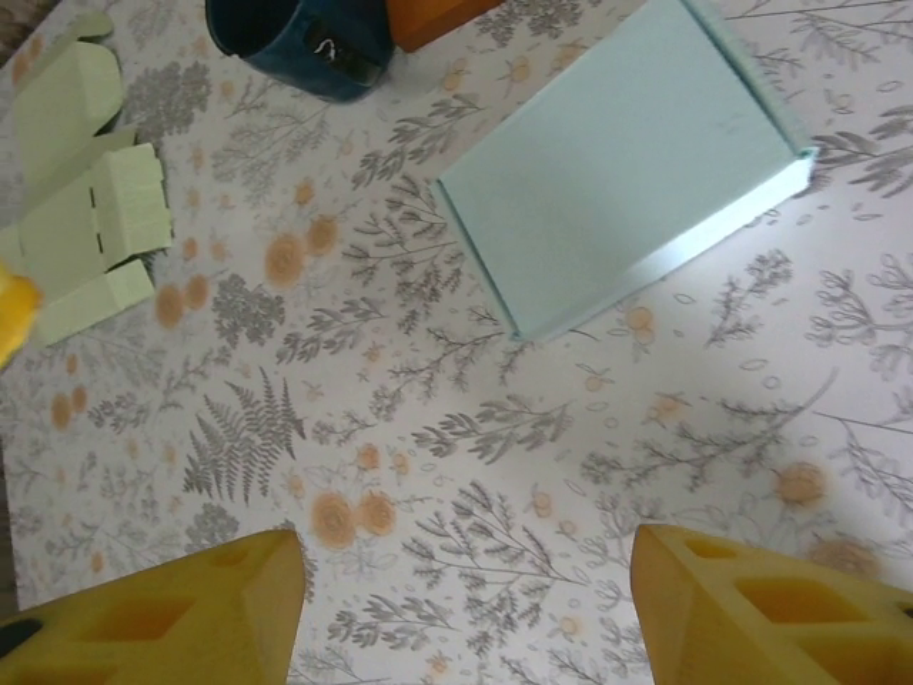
On the wrist cam picture, the wooden block at column 420, row 22 is away from where the fingers aim, vertically, by 10.7 cm up.
The distance from the fingertips to the dark blue mug at column 328, row 49 is 30.6 cm.
The wooden block at column 420, row 22 lies ahead of the gripper tips, along the gripper axis, by 32.8 cm.
